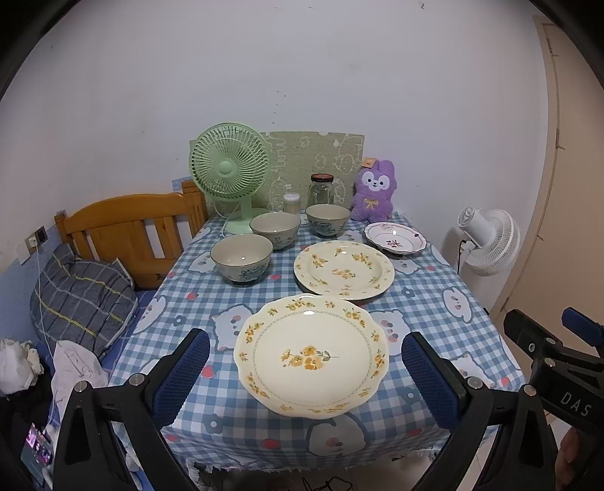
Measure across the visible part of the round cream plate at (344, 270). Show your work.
Actual size: about 20.7 cm
Edge pixels: (295, 259), (393, 280)
Apparent size = sqrt((393 - 295)^2 + (280 - 259)^2) = 100 px
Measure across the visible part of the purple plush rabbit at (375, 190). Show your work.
Actual size: about 13.1 cm
Edge pixels: (353, 187), (393, 194)
Apparent size = sqrt((393 - 353)^2 + (194 - 187)^2) = 41 px
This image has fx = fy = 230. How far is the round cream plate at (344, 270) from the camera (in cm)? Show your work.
Distance from the camera = focal length * actual size / apparent size = 230 * 20.7 / 100 = 47.6 cm
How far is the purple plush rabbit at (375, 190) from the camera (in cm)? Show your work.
Distance from the camera = focal length * actual size / apparent size = 230 * 13.1 / 41 = 73.5 cm
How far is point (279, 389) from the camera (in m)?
0.269
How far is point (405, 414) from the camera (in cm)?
23.8
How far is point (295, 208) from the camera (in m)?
0.739
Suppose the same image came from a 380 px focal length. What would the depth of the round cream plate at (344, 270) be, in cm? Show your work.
Distance from the camera = focal length * actual size / apparent size = 380 * 20.7 / 100 = 78.7 cm
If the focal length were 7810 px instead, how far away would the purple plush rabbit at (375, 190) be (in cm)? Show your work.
Distance from the camera = focal length * actual size / apparent size = 7810 * 13.1 / 41 = 2495.4 cm
